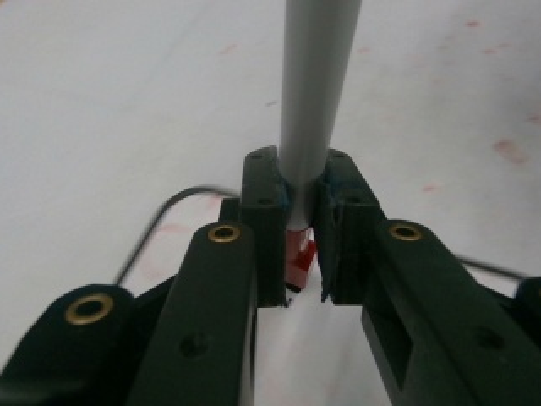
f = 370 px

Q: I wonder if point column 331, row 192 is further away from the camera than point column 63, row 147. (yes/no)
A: No.
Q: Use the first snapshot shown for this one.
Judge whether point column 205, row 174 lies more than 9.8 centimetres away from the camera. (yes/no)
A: Yes.
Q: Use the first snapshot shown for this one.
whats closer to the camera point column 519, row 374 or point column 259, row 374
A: Point column 519, row 374.
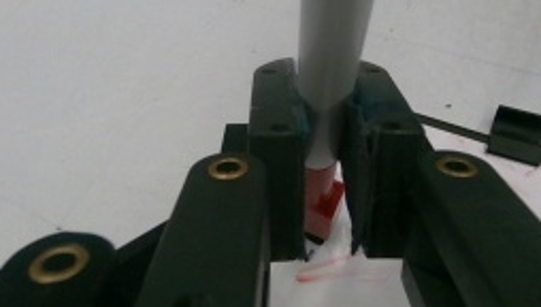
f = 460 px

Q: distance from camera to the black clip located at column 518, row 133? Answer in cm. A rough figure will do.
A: 15 centimetres.
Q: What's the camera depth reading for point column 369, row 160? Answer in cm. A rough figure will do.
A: 8 centimetres.
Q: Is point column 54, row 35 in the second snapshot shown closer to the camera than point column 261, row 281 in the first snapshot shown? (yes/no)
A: No.
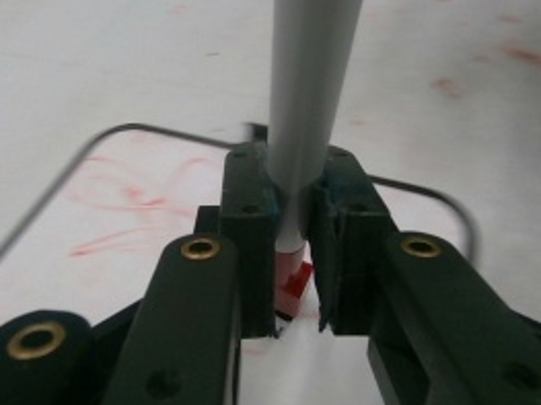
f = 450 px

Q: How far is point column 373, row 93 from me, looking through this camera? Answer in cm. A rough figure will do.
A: 21 centimetres.
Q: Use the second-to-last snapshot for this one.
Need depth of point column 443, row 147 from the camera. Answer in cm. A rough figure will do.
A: 15 centimetres.
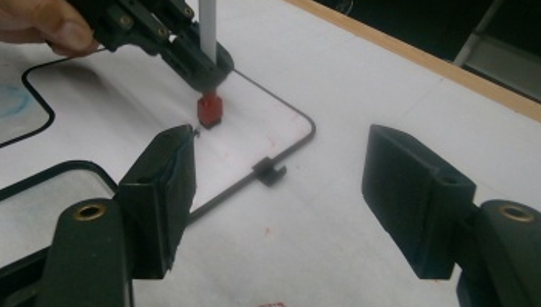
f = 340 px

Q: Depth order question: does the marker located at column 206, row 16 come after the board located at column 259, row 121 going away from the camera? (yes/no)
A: No.
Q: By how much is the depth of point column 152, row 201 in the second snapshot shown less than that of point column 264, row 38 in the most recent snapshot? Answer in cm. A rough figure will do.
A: 23 centimetres.
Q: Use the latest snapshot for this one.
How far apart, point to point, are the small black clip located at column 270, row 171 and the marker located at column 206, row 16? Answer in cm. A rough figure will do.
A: 11 centimetres.
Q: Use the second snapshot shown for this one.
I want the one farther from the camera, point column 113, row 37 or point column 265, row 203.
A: Point column 113, row 37.
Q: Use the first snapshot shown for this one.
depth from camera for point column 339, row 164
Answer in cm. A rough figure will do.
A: 10 centimetres.
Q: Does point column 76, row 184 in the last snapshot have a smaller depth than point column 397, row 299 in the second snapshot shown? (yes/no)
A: No.
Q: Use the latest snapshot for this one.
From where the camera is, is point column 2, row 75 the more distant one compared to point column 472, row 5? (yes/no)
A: No.
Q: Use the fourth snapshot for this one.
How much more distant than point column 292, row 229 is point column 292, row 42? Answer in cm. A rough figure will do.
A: 19 centimetres.
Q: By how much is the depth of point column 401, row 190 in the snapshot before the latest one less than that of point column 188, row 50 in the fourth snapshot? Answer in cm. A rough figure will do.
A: 3 centimetres.
